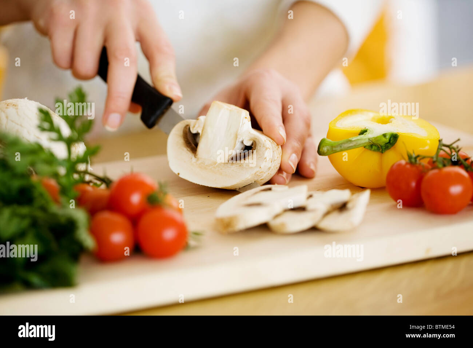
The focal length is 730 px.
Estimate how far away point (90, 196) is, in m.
0.443
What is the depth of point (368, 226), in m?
0.456
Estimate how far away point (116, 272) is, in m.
0.415
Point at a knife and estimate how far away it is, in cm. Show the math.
Location: (147, 101)
Endpoints: (100, 57), (174, 125)
Size in the image = sqrt((174 - 100)^2 + (125 - 57)^2) = 100 px
Real size ≈ 7.5 cm
Depth = focal length * real size / size in the image = 730 * 7.5 / 100 = 54.8 cm
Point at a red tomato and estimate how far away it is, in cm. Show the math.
Location: (162, 232)
Endpoints: (138, 242), (185, 223)
Size in the image = sqrt((185 - 138)^2 + (242 - 223)^2) = 51 px
Real size ≈ 2.9 cm
Depth = focal length * real size / size in the image = 730 * 2.9 / 51 = 41.5 cm
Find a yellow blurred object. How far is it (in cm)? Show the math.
Location: (374, 144)
Endpoints: (318, 153), (438, 134)
Size in the image = sqrt((438 - 318)^2 + (153 - 134)^2) = 121 px
Real size ≈ 8.7 cm
Depth = focal length * real size / size in the image = 730 * 8.7 / 121 = 52.5 cm
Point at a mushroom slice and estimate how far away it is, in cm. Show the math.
Location: (222, 149)
Endpoints: (167, 142), (280, 157)
Size in the image = sqrt((280 - 167)^2 + (157 - 142)^2) = 114 px
Real size ≈ 8.1 cm
Depth = focal length * real size / size in the image = 730 * 8.1 / 114 = 51.9 cm
